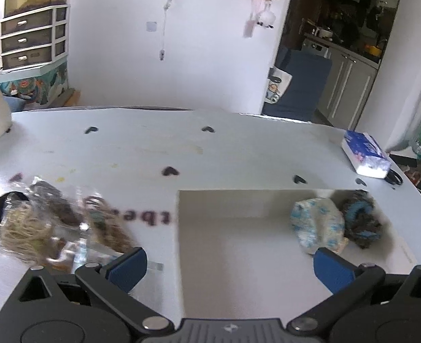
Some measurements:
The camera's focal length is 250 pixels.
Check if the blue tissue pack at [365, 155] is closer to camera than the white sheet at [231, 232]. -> No
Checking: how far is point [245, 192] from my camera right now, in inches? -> Approximately 13.1 inches
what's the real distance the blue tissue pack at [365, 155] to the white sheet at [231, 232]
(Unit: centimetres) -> Approximately 35.7 centimetres
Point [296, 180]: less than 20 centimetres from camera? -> No
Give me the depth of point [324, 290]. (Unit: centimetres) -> Approximately 26.5 centimetres
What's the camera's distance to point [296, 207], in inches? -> Approximately 12.9 inches
